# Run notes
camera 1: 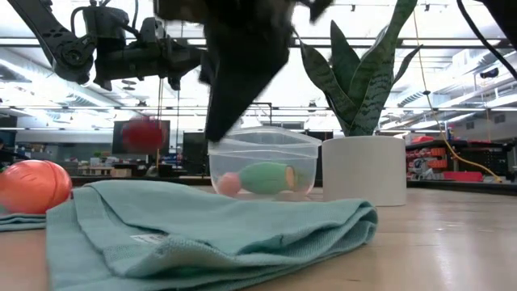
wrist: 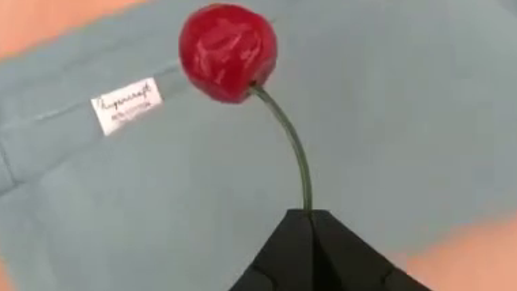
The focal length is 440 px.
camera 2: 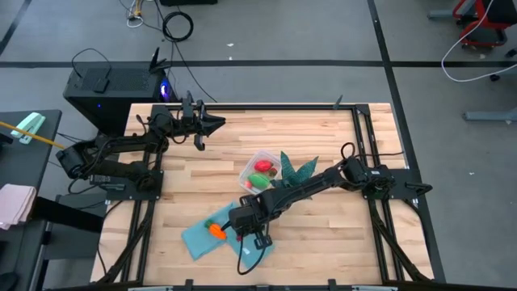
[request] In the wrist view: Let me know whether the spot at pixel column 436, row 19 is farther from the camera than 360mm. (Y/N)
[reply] N
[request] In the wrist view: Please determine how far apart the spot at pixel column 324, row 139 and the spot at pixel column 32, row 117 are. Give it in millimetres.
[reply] 116
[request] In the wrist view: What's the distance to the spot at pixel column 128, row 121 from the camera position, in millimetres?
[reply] 173
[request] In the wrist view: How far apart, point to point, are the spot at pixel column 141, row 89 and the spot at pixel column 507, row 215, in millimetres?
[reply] 146
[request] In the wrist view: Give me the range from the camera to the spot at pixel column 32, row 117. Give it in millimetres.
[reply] 178
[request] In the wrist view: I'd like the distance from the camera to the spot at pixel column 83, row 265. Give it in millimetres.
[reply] 170
